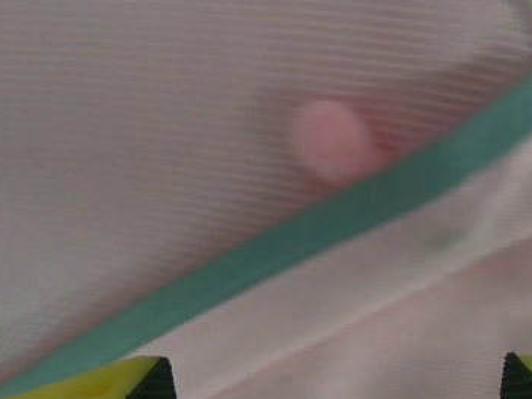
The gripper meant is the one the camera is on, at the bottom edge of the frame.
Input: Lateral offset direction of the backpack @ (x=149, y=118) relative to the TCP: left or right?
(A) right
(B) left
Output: B
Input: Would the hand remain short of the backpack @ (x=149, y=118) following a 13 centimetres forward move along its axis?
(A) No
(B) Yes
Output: A
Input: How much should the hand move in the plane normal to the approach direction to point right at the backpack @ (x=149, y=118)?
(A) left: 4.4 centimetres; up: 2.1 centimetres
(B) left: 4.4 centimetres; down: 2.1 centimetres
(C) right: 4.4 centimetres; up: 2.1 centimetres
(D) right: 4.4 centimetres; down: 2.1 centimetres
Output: A
